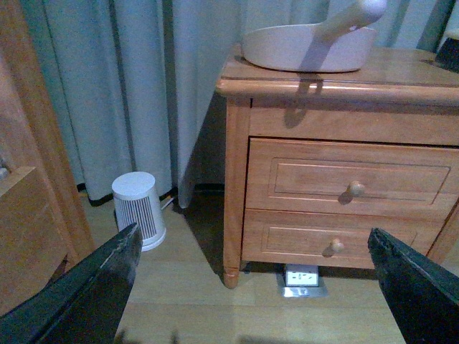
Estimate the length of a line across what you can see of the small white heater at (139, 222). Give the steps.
Actual size ~ 21.9 cm
Opposite edges: (129, 172), (146, 250)
Size in pixels = sqrt((146 - 129)**2 + (250 - 172)**2) = 80 px
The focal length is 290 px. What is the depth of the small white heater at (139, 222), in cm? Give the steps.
Distance from the camera = focal length * actual size / size in pixels = 290 * 21.9 / 80 = 79.4 cm
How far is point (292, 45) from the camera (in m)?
0.42
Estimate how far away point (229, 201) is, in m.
0.51
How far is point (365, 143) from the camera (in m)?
0.44
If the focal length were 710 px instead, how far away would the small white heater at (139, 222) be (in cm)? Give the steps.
Distance from the camera = focal length * actual size / size in pixels = 710 * 21.9 / 80 = 194.4 cm
